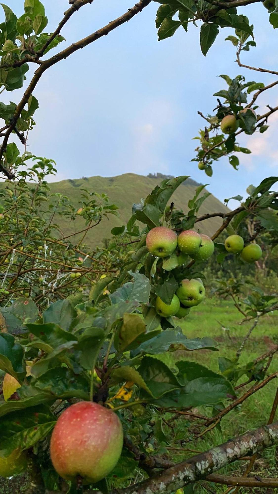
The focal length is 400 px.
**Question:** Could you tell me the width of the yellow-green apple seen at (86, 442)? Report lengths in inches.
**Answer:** around 2.8 in

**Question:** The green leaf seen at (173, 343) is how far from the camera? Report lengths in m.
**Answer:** around 0.417 m

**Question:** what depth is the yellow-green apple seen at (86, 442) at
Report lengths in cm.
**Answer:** around 36.2 cm

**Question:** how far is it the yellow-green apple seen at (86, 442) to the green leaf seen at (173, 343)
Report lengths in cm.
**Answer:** around 12.5 cm

